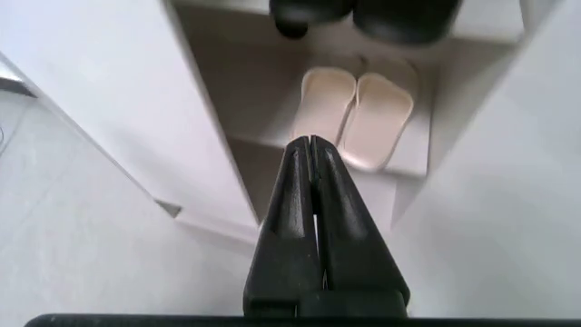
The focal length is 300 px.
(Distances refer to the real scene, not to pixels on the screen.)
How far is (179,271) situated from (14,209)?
0.60 m

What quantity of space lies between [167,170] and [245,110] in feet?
0.60

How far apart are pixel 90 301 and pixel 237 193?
1.899 ft

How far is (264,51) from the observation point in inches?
24.32

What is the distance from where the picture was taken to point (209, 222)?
835 mm

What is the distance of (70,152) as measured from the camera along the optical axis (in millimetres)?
1025

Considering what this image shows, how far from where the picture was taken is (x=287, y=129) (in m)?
0.52

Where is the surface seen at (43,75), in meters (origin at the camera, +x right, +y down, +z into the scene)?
(-0.325, -0.112, 0.393)

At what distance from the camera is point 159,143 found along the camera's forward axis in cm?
47.1

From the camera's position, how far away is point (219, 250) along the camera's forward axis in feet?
2.68

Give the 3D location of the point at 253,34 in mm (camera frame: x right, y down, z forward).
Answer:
(-72, -256, 606)

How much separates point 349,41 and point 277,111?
0.622ft

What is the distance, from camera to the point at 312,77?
529 millimetres

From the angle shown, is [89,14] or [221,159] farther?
[221,159]

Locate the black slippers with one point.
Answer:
[398,14]

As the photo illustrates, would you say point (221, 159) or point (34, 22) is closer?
point (34, 22)

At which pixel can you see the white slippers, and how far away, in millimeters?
(359, 113), 500 millimeters

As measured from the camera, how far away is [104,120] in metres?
0.45

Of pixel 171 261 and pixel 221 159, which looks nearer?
pixel 221 159
